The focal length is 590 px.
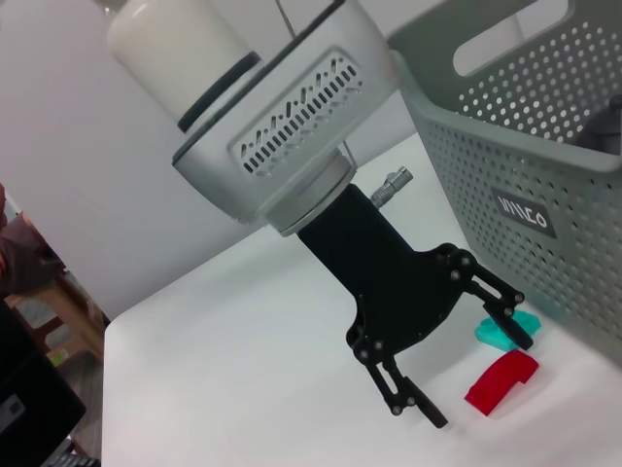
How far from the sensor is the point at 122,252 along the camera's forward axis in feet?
2.425

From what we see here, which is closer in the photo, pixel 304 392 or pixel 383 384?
pixel 383 384

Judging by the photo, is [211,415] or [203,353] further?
[203,353]

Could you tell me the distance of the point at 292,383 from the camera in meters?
0.468

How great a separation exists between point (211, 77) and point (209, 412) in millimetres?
306

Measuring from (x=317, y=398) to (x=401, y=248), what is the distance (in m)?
0.169

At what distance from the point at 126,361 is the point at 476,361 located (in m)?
0.384

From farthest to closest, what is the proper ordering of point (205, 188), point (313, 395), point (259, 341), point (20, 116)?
point (20, 116) → point (259, 341) → point (313, 395) → point (205, 188)

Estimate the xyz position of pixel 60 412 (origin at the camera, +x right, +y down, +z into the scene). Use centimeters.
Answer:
(-33.1, 22.6, 76.7)

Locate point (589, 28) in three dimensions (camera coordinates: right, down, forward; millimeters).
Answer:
(223, -171, 487)

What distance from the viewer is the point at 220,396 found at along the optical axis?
0.498 metres

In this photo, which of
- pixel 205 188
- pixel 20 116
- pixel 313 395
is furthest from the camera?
pixel 20 116

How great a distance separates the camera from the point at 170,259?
2.488 feet

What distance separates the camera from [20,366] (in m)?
0.719

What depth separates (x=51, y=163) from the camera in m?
0.678

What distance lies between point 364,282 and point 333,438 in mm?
133

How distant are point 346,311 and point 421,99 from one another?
206 millimetres

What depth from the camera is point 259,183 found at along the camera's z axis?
0.269 m

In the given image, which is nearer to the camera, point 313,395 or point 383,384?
point 383,384

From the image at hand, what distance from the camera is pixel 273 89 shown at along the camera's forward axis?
259mm

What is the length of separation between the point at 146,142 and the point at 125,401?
300 mm

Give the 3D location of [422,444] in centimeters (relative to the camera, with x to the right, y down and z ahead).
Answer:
(6.4, 12.7, 36.2)

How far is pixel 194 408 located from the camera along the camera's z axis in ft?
1.645
